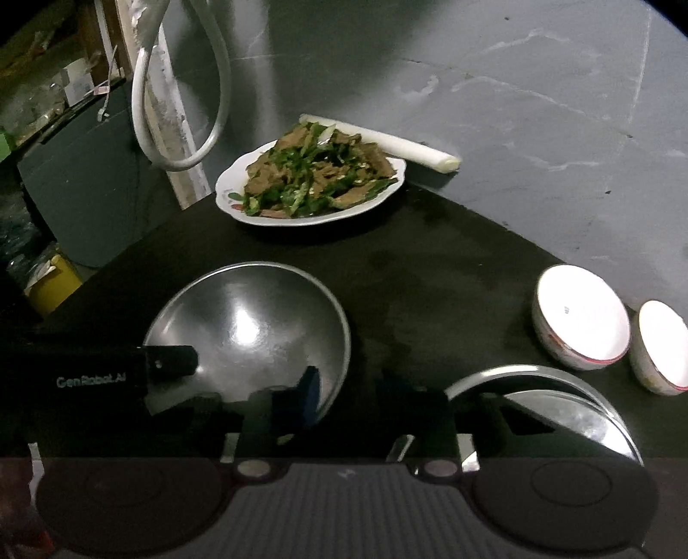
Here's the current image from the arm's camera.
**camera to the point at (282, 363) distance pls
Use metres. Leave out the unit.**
0.186

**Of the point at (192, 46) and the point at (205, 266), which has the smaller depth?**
point at (205, 266)

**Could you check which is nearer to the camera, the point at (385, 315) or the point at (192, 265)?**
point at (385, 315)

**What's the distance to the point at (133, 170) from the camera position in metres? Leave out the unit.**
0.721

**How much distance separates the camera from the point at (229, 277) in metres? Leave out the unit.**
0.205

